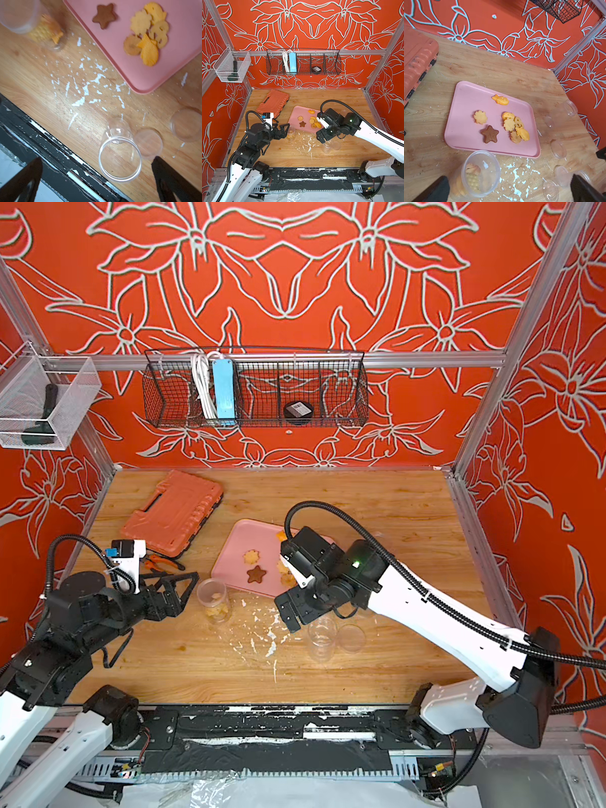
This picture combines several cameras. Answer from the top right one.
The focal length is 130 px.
In the gripper's forward direction, the gap from the tips to the tray at (466, 102) measures 31 cm.
The side of the gripper that the tray at (466, 102) is on is the left.
